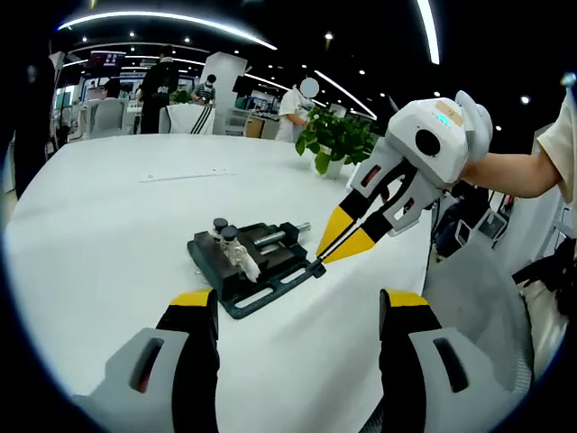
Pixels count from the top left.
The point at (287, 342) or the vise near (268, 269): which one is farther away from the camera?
the vise near (268, 269)
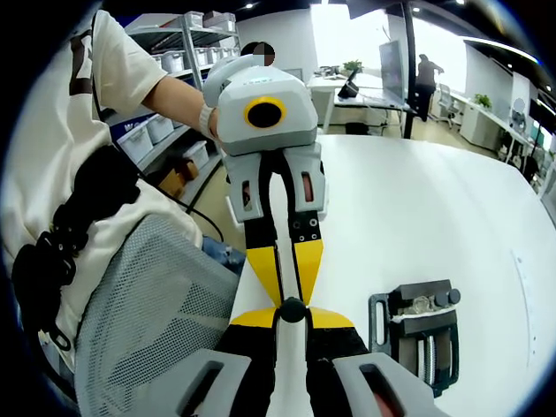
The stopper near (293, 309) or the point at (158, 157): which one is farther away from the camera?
the point at (158, 157)
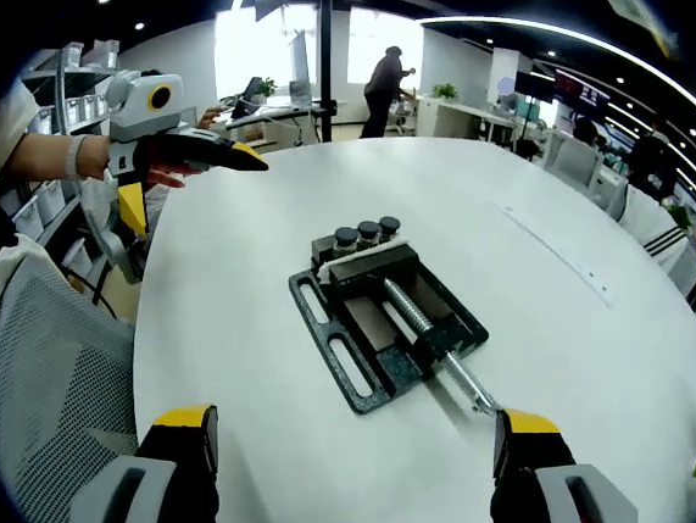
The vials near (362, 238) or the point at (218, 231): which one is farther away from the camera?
the point at (218, 231)
